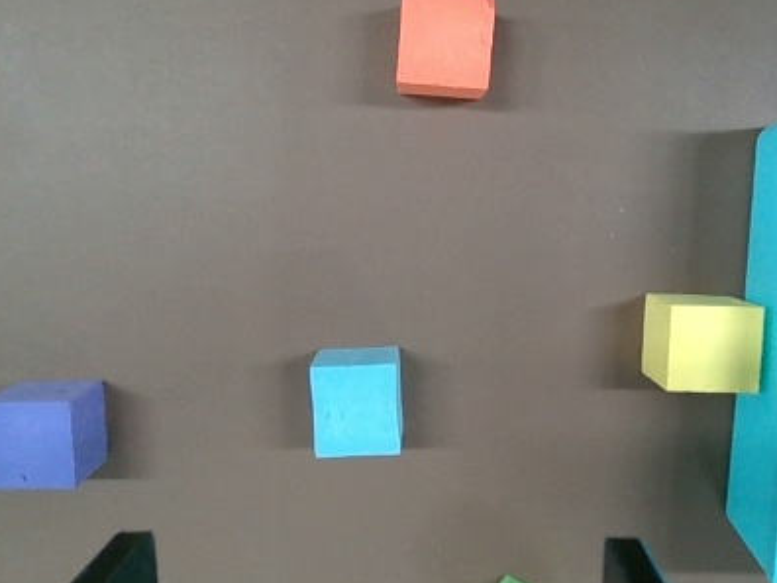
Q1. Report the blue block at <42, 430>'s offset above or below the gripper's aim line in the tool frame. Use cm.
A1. Down by 8.0 centimetres.

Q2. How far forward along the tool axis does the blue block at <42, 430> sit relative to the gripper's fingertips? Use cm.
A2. ~32.9 centimetres.

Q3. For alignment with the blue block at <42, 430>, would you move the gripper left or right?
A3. Left.

